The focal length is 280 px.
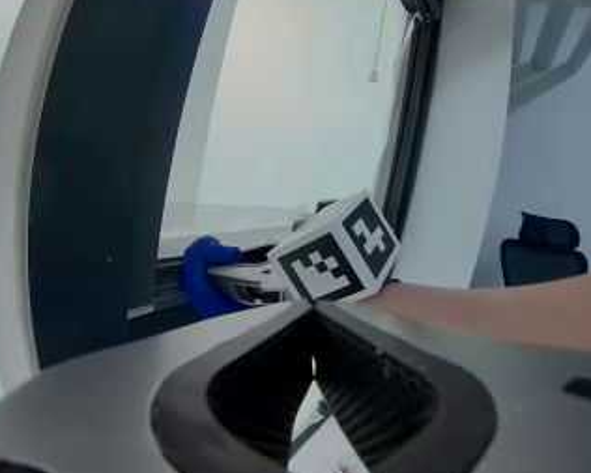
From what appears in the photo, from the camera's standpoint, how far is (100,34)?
0.421 feet

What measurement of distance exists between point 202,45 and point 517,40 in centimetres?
185.3

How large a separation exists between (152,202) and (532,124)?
6.942 ft

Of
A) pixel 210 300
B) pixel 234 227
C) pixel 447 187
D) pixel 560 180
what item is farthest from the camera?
pixel 560 180

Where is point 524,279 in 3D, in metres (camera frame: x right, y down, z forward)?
(1.031, 0.253, 1.102)

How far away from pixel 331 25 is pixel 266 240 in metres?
0.441

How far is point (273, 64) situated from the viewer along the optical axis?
0.386m

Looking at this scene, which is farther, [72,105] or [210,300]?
[210,300]

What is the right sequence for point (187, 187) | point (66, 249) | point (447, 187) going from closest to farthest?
point (66, 249) < point (187, 187) < point (447, 187)

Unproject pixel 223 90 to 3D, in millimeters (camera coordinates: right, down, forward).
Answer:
(-100, -190, 336)

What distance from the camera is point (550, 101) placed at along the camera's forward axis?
128.0 centimetres

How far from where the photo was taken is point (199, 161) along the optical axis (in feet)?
1.157

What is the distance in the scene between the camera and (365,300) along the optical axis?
0.221 metres

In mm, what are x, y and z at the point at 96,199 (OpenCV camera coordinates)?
(-138, -19, 175)

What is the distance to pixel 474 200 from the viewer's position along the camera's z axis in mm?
792

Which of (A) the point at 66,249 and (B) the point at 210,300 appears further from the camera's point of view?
(B) the point at 210,300

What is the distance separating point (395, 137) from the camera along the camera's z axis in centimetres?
84.1

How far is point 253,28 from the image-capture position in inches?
12.94

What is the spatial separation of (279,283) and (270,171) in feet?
0.899

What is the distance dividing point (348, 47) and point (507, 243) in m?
1.133

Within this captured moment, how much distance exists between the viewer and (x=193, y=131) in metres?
0.328

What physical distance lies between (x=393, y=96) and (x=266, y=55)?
0.581 m

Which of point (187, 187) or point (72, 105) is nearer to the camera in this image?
point (72, 105)
